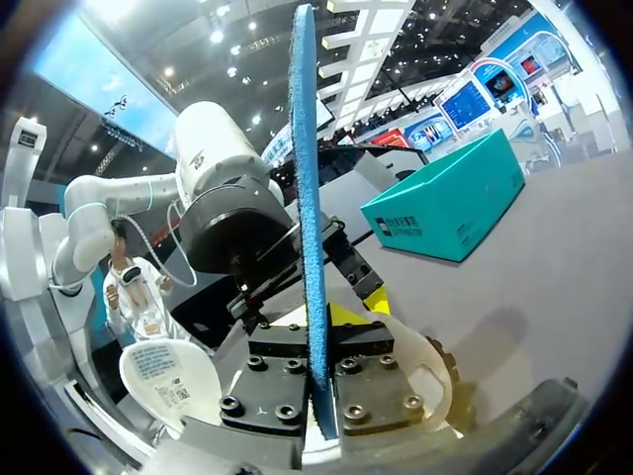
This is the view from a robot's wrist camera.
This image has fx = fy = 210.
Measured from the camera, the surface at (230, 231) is 12.7cm away.
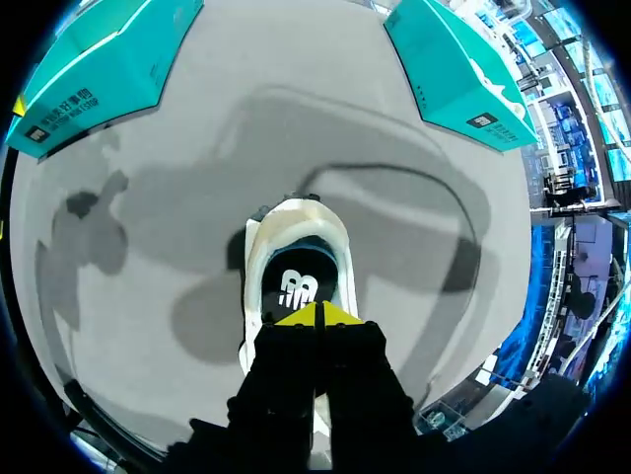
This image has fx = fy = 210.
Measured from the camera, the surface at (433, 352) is 29.2cm away.
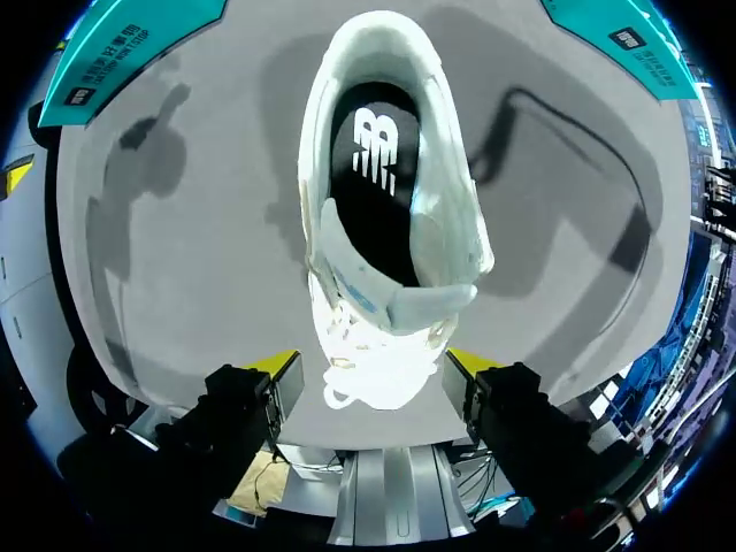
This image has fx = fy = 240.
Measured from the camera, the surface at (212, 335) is 23.8cm away.
